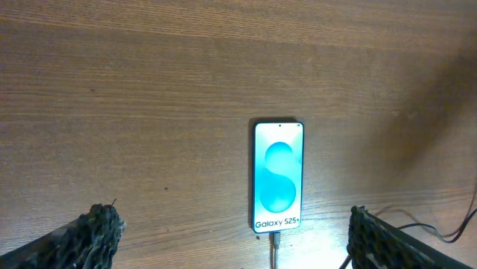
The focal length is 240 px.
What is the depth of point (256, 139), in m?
0.33
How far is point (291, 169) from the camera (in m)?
0.35
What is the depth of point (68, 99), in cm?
27.1
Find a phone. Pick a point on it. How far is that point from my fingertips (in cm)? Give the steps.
Where the fingertips would meet: pixel (236, 221), depth ≈ 9.5 cm
Phone: pixel (279, 137), depth ≈ 33.7 cm
Ahead = object depth - fingertip depth = 33.7 - 9.5 = 24.2 cm
Right of the fingertips ≈ 5.7 cm
Down from the fingertips ≈ -3.1 cm
Distance = sqrt(ahead^2 + right^2 + down^2) = sqrt(24.2^2 + 5.7^2 + (-3.1)^2) = 25.1 cm
